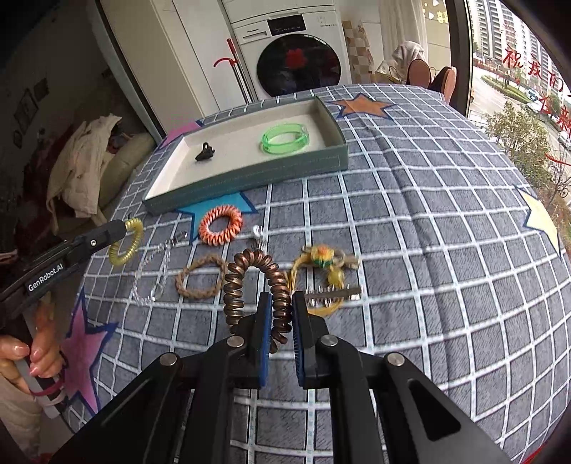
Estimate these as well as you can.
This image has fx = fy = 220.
which of pixel column 145, row 233 and pixel column 398, row 322 does the camera see from farther away
Answer:
pixel column 145, row 233
How much more remote from the camera is pixel column 288, row 231 than pixel column 438, row 317 (cm)? Digits only.
Answer:
9
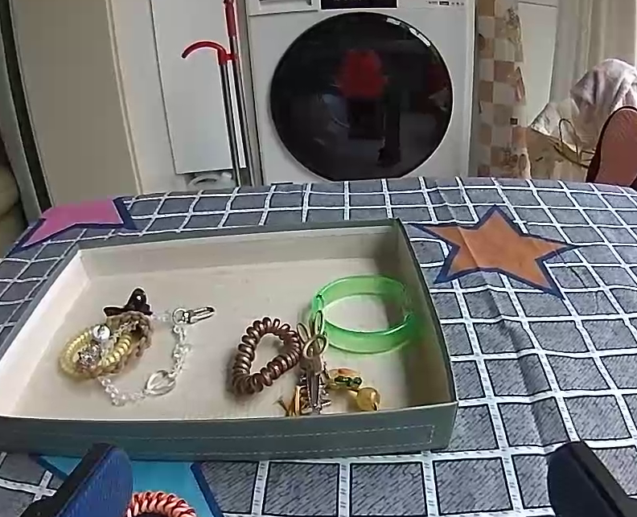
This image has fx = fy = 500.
which of pixel column 310, row 244 and pixel column 176, row 341 does the camera see from farther away
Answer:
pixel column 310, row 244
How much more remote from the camera is pixel column 287, row 331 than pixel column 222, row 460 (cm)? Digits only.
Answer:
7
